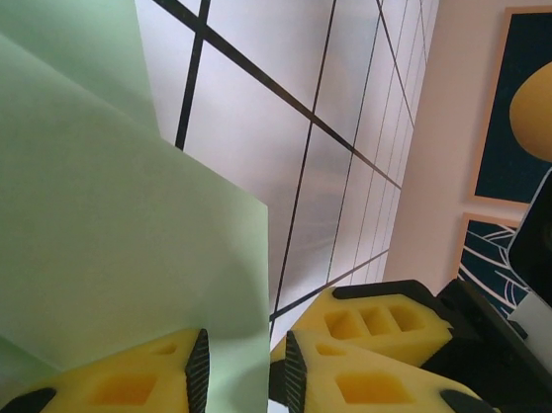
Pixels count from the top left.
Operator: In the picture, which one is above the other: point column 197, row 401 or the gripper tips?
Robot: In the picture, the gripper tips are above point column 197, row 401.
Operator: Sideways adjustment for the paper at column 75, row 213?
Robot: From here, 3.0 cm left.
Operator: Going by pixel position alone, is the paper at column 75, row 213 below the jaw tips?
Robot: No.
